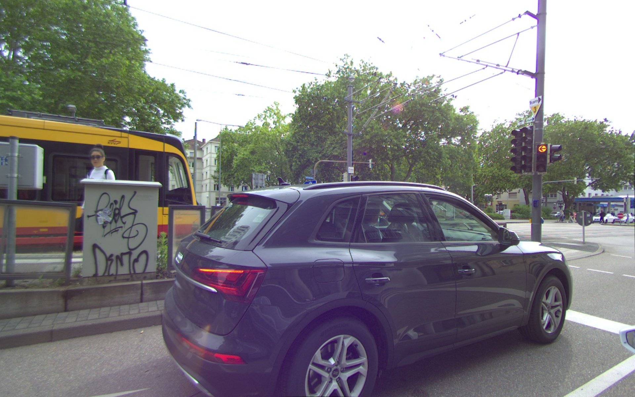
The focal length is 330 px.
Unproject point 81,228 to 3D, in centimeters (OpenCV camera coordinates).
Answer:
(-286, 31, 390)

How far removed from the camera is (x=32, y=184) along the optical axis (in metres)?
3.81

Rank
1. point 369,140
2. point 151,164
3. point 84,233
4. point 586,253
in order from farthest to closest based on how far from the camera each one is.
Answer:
point 369,140 → point 151,164 → point 586,253 → point 84,233

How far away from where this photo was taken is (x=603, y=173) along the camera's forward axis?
6133cm

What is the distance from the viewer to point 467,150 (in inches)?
1713

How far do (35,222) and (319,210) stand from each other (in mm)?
9134

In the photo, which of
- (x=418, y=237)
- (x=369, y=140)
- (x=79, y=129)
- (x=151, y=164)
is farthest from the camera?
(x=369, y=140)

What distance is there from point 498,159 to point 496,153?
1.35 m

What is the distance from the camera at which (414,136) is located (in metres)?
39.9

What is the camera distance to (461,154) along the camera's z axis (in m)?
46.1

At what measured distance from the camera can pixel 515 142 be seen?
10178 mm

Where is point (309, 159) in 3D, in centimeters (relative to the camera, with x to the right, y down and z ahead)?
(-174, -638, 5261)

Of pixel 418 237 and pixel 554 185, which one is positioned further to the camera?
pixel 554 185

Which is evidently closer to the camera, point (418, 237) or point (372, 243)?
point (418, 237)

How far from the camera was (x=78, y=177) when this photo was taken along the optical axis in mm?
3887

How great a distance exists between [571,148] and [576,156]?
181 centimetres

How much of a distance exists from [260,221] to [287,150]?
43.3 m

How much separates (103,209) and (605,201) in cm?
10472

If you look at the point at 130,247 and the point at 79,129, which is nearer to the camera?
the point at 130,247

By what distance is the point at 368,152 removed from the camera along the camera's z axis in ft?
133

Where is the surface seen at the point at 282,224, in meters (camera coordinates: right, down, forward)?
(-0.25, 0.15, 2.16)

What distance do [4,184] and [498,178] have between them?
8101 cm

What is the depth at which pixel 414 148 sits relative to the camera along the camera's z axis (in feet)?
120
